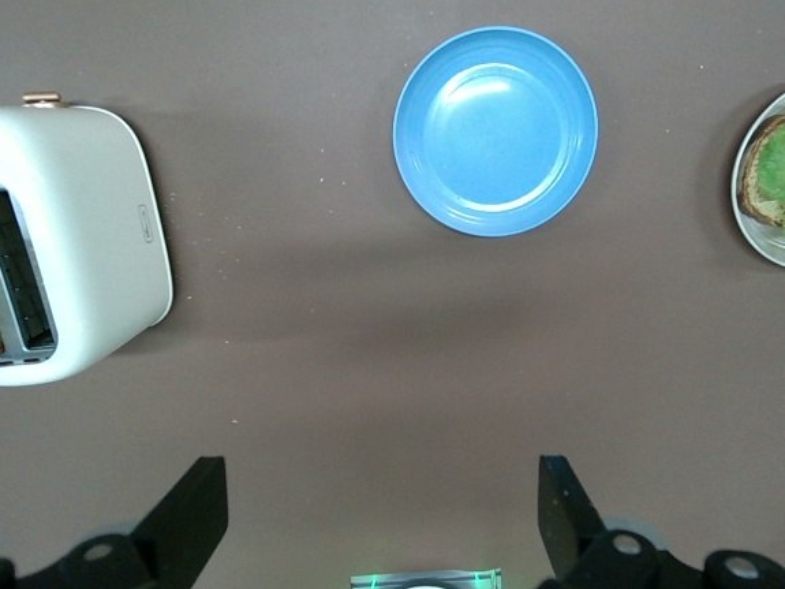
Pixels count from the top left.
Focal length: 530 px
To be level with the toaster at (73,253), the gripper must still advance 255 millimeters.
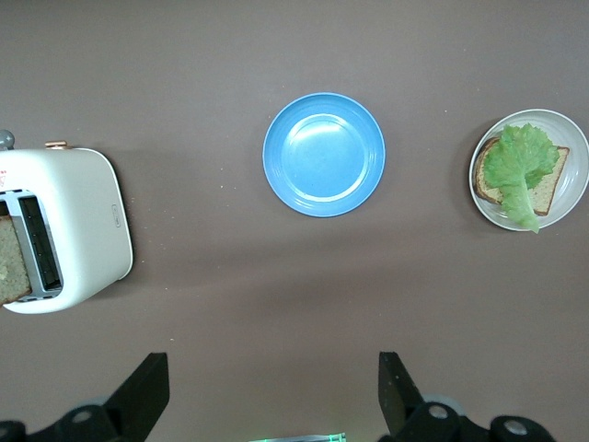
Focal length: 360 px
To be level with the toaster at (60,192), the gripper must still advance 307 millimeters.
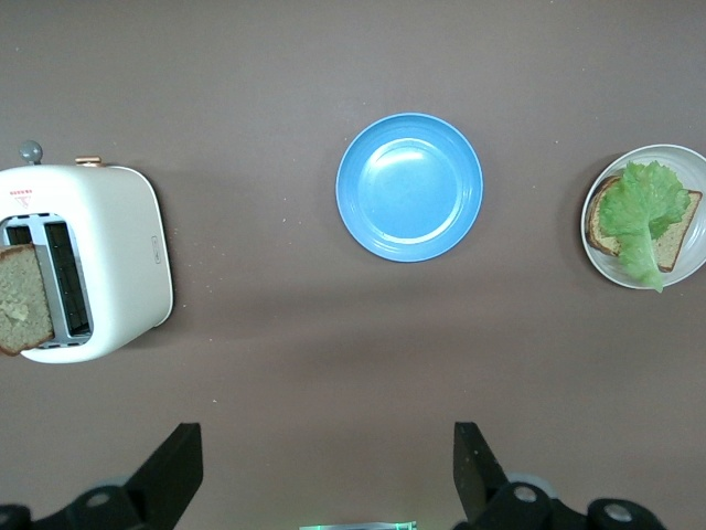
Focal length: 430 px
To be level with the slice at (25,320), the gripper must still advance 280 millimeters.
